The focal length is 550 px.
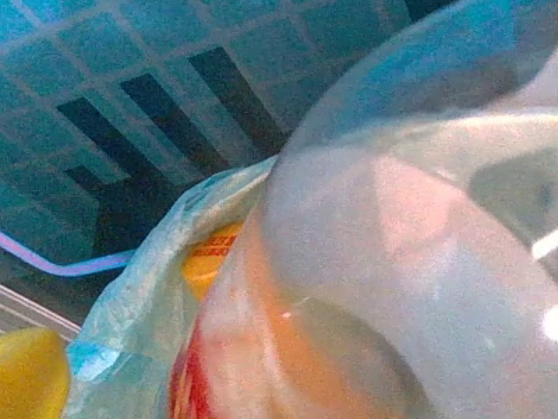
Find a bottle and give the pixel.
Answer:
(465, 247)

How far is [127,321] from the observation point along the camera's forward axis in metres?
0.169

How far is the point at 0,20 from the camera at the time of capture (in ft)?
0.844

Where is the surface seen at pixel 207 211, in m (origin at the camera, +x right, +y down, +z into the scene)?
(-0.023, 0.000, 0.177)

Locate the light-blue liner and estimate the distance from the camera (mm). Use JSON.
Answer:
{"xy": [142, 300], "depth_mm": 170}

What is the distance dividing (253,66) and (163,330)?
0.475 ft

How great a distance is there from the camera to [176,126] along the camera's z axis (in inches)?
12.12

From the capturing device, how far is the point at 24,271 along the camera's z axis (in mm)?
464

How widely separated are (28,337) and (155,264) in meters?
0.083

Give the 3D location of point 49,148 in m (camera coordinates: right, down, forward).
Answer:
(-0.136, -0.037, 0.333)

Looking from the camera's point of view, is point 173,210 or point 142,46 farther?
point 142,46

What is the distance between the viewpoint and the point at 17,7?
25.0 centimetres

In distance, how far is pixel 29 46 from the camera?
26.9 cm

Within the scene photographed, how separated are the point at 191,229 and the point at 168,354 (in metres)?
0.039

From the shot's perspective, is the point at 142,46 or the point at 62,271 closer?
the point at 142,46

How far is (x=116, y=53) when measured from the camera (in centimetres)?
26.9

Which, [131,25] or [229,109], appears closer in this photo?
[131,25]

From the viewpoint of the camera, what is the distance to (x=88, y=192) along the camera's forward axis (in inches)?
14.44

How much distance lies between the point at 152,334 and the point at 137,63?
0.153 m
